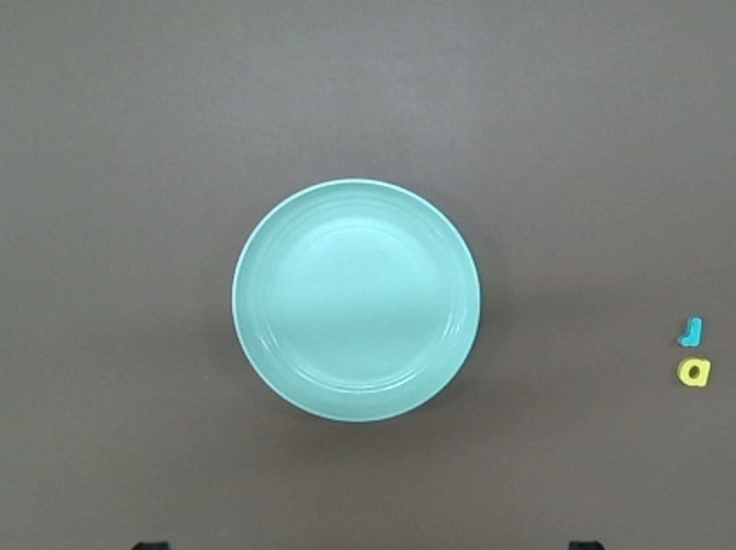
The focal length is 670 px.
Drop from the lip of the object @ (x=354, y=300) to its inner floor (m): 0.019
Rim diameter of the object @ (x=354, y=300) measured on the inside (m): 0.185
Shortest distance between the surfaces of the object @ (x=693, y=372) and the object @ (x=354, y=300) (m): 0.184
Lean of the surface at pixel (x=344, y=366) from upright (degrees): 85
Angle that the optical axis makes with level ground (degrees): 82
